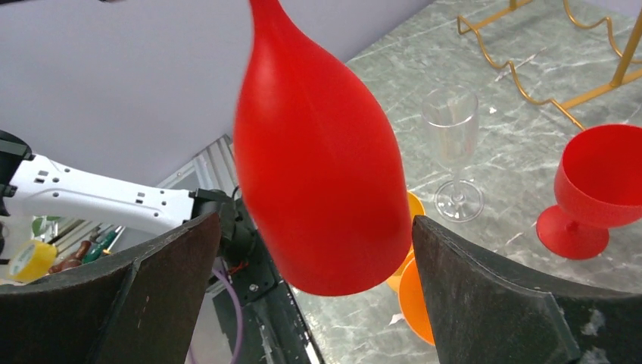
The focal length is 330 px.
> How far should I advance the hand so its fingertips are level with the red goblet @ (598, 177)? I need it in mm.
135 mm
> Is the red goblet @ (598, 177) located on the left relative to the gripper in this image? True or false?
false
